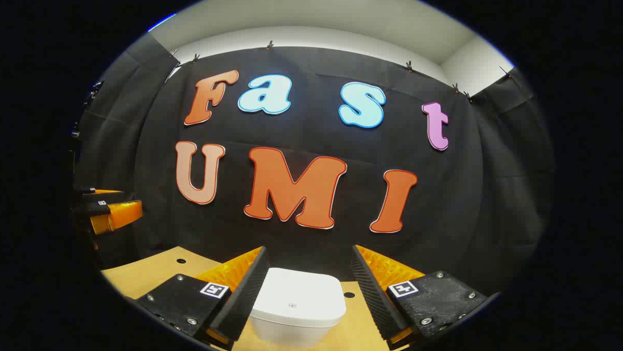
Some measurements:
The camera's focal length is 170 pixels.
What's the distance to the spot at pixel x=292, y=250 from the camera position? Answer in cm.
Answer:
57 cm
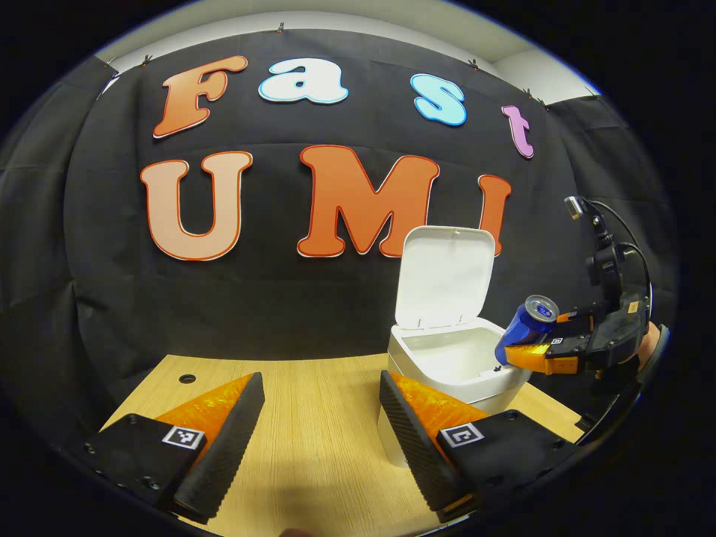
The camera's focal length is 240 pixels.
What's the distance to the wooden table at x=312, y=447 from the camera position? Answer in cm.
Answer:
36 cm
